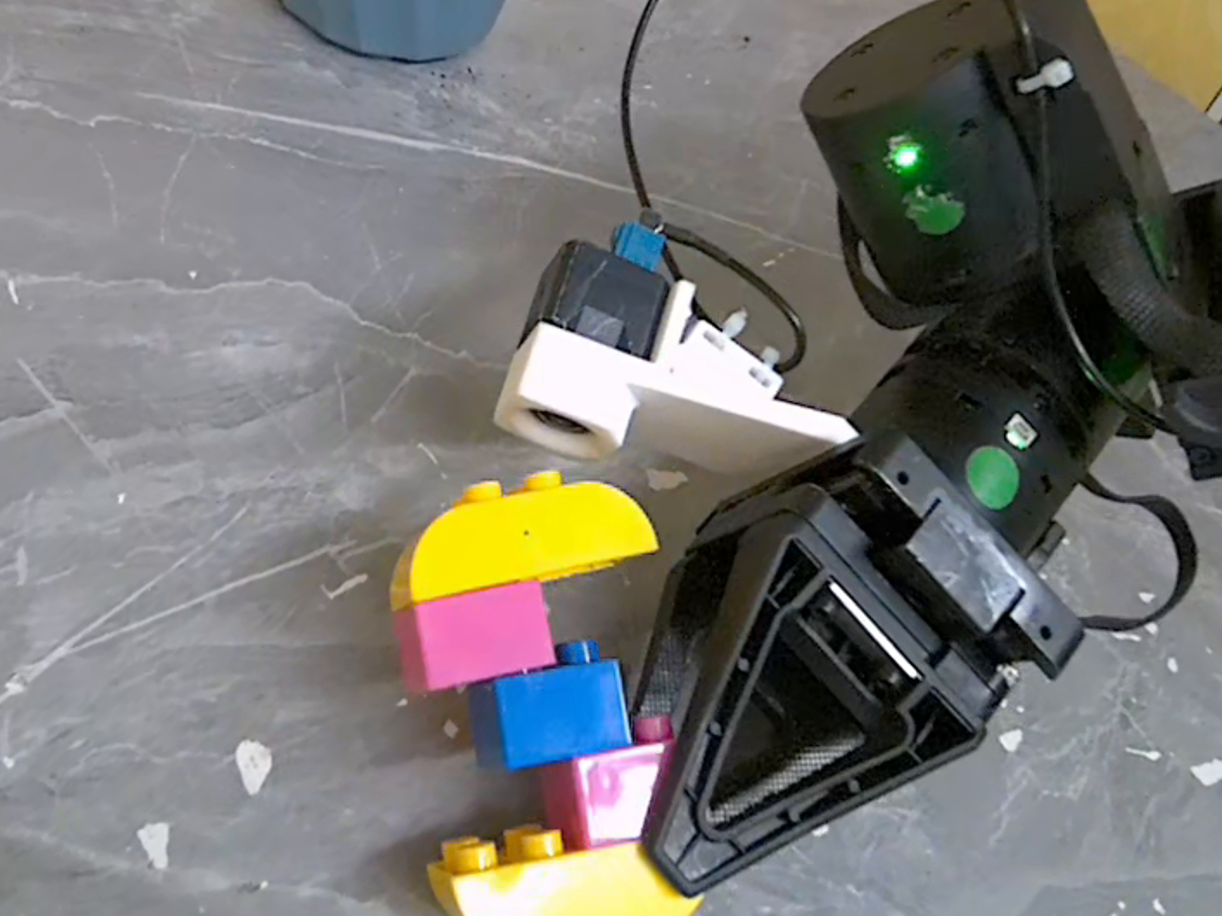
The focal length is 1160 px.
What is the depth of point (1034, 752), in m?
0.359
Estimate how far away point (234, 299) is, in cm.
40.2
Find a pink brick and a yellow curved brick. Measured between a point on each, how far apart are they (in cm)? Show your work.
Pink brick: at (474, 635), depth ~ 25.9 cm
Yellow curved brick: at (543, 534), depth ~ 26.4 cm
Difference in the image plane ~ 2.6 cm
Depth difference = 26.4 - 25.9 = 0.5 cm
Total distance = sqrt(difference in the image plane**2 + depth difference**2) = sqrt(2.6**2 + 0.5**2) = 2.6 cm
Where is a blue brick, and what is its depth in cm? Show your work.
Position in the image: (555, 714)
Edge pixels: (472, 724), (622, 690)
Apparent size = sqrt((622 - 472)**2 + (724 - 690)**2) = 154 px
True size ~ 3.5 cm
Distance from the camera = focal length * true size / apparent size = 1160 * 3.5 / 154 = 26.4 cm
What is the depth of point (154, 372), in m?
0.374
